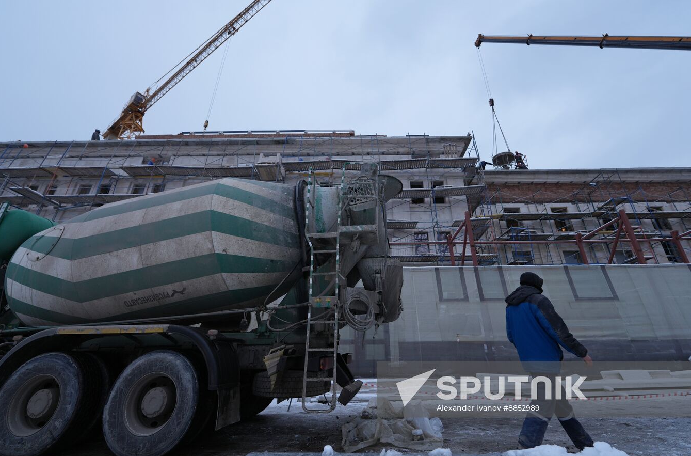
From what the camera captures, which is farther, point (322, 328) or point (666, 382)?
point (666, 382)

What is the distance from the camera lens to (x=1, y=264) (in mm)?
5722

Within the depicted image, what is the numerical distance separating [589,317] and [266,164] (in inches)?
713

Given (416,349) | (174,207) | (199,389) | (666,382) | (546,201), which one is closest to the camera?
(199,389)

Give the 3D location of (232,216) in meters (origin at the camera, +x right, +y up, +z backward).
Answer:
(-1.52, 0.16, -4.34)

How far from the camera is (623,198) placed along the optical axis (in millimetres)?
20673

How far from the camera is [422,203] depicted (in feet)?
72.0

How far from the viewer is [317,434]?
4871 mm

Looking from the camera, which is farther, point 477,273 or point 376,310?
point 477,273

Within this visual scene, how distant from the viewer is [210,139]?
2550 cm

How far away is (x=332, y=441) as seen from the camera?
434 centimetres

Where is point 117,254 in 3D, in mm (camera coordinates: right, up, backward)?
(-3196, -377, -4540)

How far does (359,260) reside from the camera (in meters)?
4.83

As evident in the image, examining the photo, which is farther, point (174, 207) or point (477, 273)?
point (477, 273)

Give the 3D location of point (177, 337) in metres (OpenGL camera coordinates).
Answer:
(-2.26, -1.47, -4.34)

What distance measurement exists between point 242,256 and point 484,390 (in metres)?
6.29

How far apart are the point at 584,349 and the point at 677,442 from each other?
222 cm

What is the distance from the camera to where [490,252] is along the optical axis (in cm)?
2015

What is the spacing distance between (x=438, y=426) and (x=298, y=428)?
7.62 feet

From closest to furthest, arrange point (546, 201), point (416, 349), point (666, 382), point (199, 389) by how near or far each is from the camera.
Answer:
point (199, 389) → point (666, 382) → point (416, 349) → point (546, 201)

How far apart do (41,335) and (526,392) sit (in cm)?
917

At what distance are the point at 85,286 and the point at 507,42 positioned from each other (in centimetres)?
3475

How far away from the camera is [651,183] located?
23.0 metres
